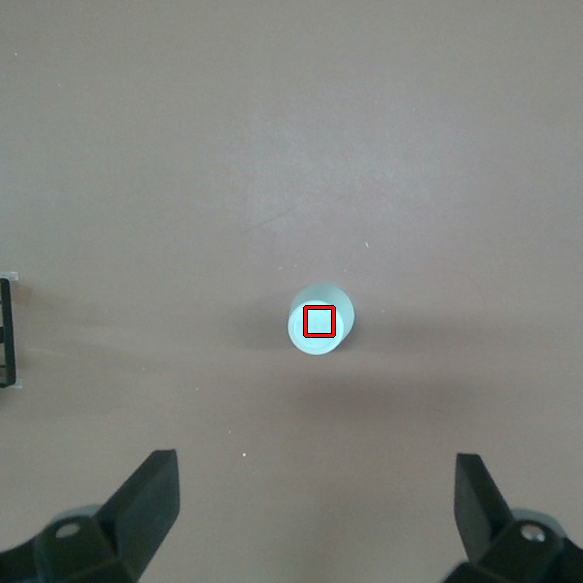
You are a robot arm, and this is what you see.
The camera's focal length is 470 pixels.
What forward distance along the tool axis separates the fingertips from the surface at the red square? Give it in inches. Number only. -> 12.4
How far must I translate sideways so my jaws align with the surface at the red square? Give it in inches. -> 0.8 to the left
